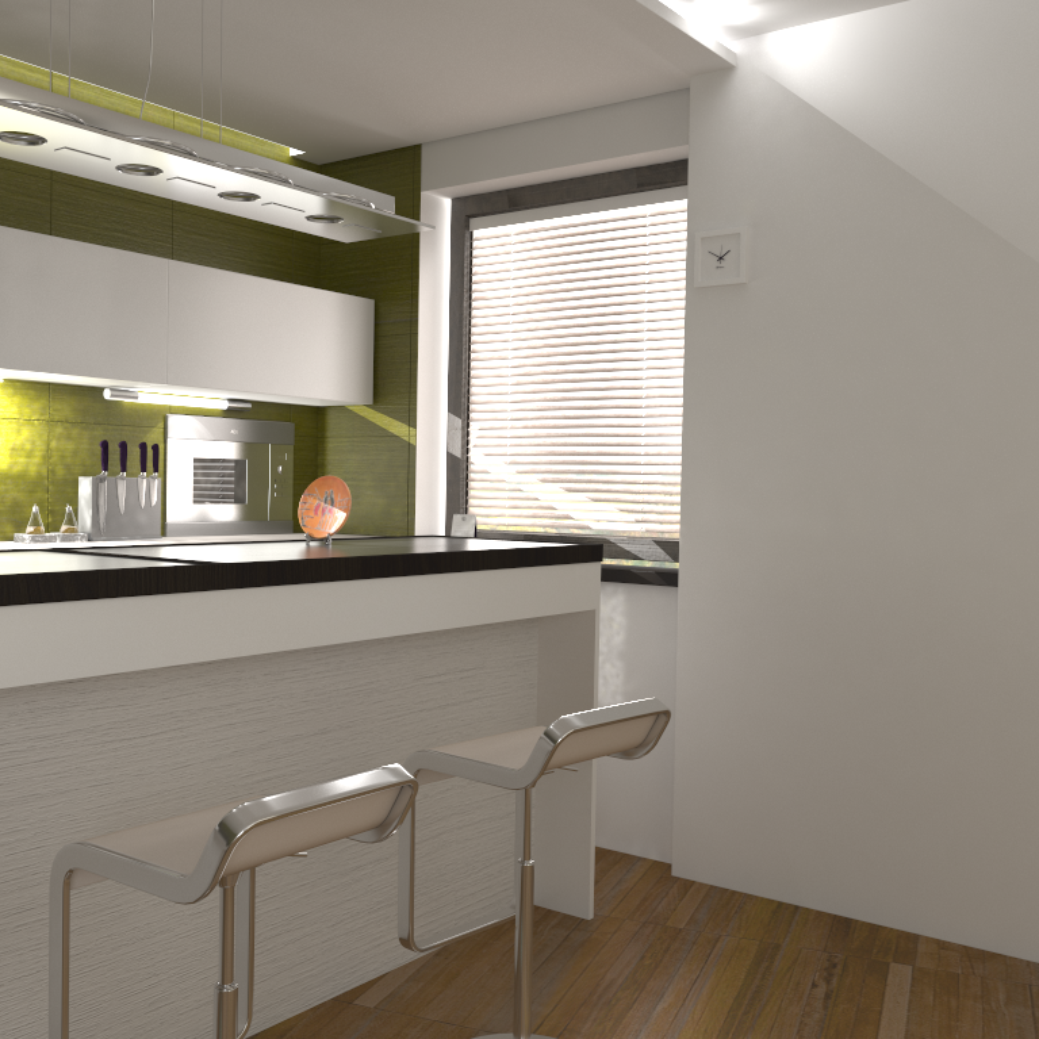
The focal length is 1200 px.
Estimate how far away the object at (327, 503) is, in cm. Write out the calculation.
Edges: (324, 475), (324, 538)
True span: about 17.6 cm
Span in pixels = 538 - 475 = 63 px
Depth = focal length * true span / span in pixels = 1200 * 17.6 / 63 = 335.2 cm
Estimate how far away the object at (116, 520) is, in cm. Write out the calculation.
Edges: (77, 509), (161, 509)
True span: about 29.9 cm
Span in pixels = 161 - 77 = 84 px
Depth = focal length * true span / span in pixels = 1200 * 29.9 / 84 = 427.1 cm
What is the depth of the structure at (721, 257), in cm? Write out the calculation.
Edges: (720, 232), (720, 285)
True span: about 17.3 cm
Span in pixels = 285 - 232 = 53 px
Depth = focal length * true span / span in pixels = 1200 * 17.3 / 53 = 391.7 cm
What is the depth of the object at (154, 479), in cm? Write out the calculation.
Edges: (154, 443), (154, 507)
True span: about 23.1 cm
Span in pixels = 507 - 443 = 64 px
Depth = focal length * true span / span in pixels = 1200 * 23.1 / 64 = 433.1 cm
